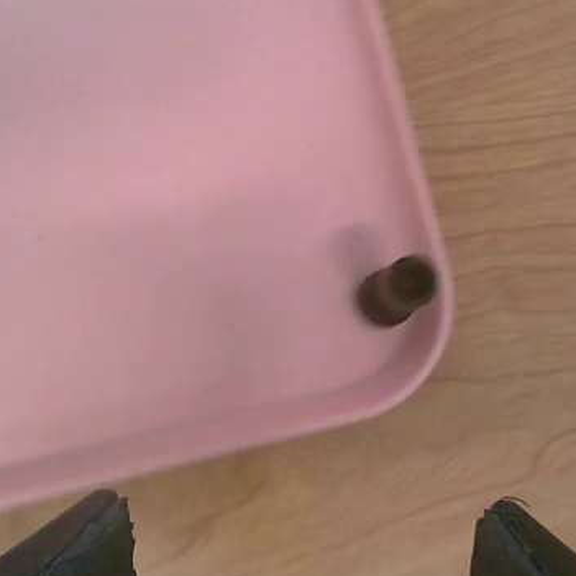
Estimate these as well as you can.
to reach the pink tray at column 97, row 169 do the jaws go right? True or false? False.
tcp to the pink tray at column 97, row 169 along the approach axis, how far Around 4.3 inches.
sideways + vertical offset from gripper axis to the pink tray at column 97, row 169 Left 2.4 inches / up 1.1 inches.
